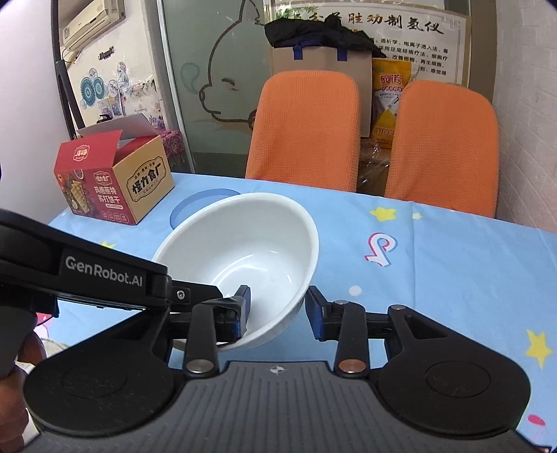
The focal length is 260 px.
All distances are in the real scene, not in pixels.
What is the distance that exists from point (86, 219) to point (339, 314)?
0.522 m

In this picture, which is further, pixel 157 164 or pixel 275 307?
pixel 157 164

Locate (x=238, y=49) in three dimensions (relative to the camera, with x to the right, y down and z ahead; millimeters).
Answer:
(-216, -955, 1156)

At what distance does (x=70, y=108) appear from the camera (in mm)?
513

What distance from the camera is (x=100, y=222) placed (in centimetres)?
40.3

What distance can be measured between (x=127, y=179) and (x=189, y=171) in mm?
1501

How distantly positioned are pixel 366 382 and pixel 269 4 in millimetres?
1408

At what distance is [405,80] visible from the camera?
35.14 inches

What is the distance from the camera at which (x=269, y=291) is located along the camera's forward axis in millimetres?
158

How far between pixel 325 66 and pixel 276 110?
33.5 cm

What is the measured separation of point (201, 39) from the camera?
1174 millimetres

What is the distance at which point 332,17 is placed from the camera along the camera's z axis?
842 millimetres

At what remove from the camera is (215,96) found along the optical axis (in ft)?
4.570

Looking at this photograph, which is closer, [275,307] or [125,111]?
[275,307]

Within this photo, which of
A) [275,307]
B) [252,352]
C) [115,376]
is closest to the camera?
[115,376]

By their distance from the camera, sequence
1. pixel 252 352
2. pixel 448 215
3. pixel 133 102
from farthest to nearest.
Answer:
pixel 133 102
pixel 448 215
pixel 252 352

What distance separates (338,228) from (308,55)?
87.5 centimetres

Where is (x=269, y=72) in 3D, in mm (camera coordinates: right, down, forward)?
(-44, -808, 1191)

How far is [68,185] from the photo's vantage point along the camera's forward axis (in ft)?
1.250

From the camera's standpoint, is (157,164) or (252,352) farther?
(157,164)

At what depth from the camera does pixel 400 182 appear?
0.723m

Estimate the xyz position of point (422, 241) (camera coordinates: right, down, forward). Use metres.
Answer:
(0.185, 0.018, 0.298)

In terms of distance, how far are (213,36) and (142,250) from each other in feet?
4.511
